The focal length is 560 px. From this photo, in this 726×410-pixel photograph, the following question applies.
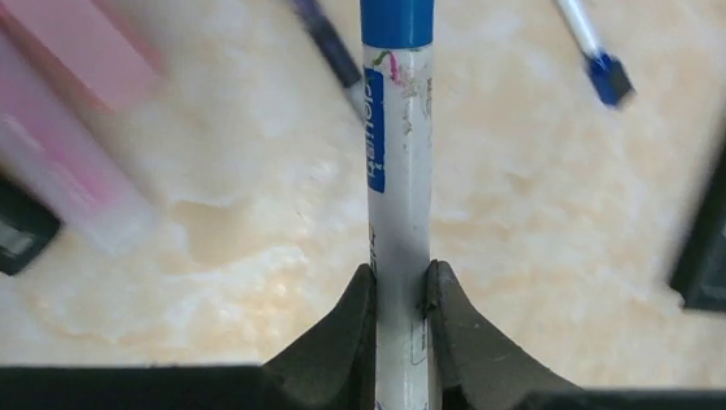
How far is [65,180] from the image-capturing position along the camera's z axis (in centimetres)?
18.5

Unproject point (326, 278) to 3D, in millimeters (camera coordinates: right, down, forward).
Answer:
(-16, 32, 250)

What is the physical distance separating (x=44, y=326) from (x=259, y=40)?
12.9 centimetres

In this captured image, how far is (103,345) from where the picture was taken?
0.220 m

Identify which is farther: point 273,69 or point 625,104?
point 625,104

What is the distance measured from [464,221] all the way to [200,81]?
0.137 meters

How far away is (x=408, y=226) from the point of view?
0.422 feet

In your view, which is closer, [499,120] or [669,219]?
[499,120]

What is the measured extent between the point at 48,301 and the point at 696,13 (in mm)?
339

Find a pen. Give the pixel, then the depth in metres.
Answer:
[398, 190], 0.124 metres

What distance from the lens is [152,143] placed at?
0.672 ft

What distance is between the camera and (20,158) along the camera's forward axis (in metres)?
0.178

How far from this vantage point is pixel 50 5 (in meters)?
0.170

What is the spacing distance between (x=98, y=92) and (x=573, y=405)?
0.180 meters

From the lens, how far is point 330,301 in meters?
0.255

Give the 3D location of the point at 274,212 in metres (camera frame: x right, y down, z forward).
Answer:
(-0.035, 0.003, 0.231)

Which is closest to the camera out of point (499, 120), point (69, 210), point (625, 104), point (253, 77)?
point (69, 210)

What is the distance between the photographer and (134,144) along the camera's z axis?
20.3 cm
